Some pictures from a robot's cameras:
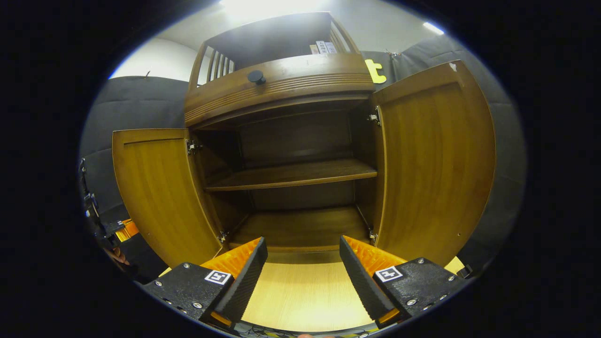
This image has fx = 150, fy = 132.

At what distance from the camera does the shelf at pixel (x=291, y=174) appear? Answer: Approx. 48.1 centimeters.
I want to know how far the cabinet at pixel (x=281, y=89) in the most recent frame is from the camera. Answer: Approx. 31.4 centimeters.
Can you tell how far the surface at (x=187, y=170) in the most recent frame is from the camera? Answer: Approx. 37.1 centimeters.
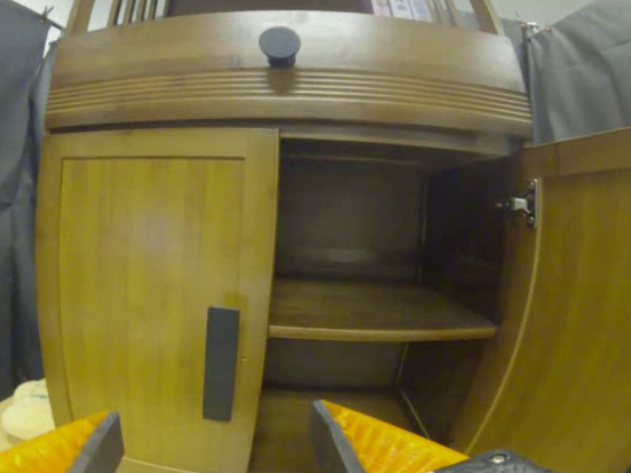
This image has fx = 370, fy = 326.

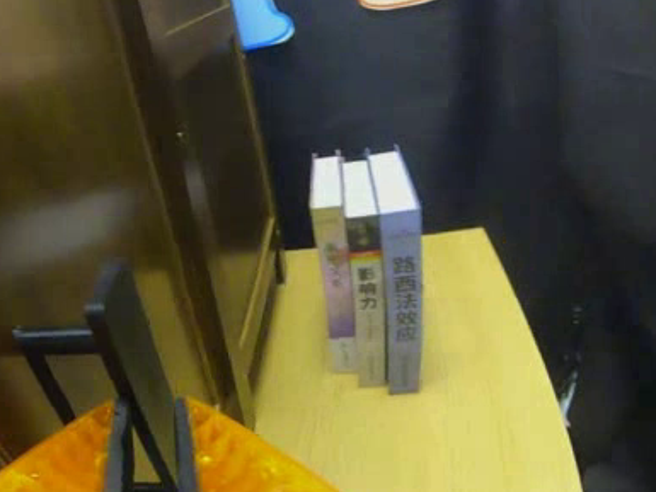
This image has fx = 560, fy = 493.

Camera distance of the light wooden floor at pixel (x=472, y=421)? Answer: Approx. 21.9 centimeters.
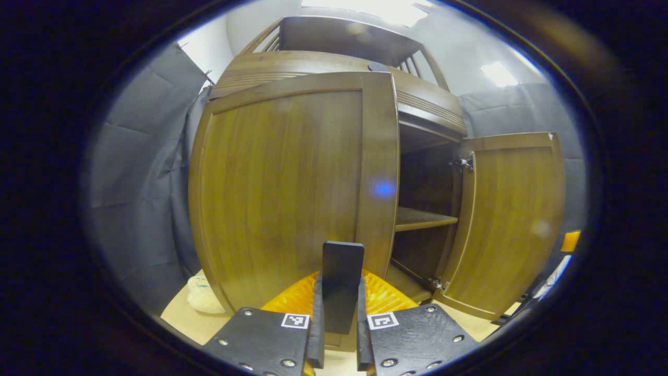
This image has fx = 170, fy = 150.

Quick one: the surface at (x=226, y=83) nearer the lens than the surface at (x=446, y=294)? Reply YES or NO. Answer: YES.
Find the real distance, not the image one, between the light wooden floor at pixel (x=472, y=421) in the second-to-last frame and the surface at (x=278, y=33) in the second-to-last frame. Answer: Approx. 34.8 centimeters.
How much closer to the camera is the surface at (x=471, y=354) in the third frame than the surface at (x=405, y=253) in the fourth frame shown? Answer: 30.7 centimeters.
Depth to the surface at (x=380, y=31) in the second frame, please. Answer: Approx. 37.7 centimeters.
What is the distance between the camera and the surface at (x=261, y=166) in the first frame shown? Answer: Approx. 74.1 centimeters.
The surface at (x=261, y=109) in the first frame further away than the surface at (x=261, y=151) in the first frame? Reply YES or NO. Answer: NO.
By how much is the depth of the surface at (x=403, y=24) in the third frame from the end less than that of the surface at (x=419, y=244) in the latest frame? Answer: 11.7 centimeters.
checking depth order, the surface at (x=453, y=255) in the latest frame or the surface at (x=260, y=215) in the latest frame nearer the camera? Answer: The surface at (x=260, y=215) in the latest frame.
